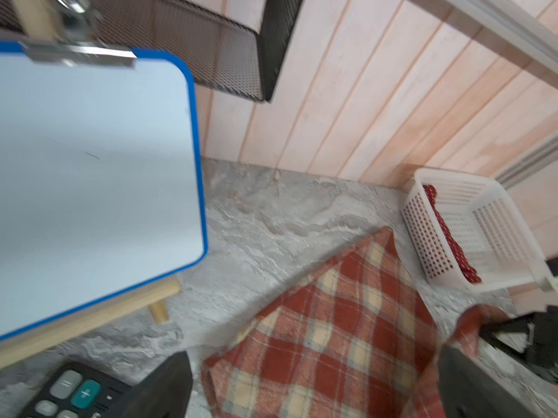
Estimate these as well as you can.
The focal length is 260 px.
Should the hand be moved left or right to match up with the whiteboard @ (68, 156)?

Left

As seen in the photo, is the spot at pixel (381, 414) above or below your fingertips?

Below

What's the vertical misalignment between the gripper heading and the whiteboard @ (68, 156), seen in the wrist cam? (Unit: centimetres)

4.0 cm up

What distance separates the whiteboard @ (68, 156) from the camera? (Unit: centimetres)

~18.0 cm

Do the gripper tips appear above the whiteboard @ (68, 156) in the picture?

No

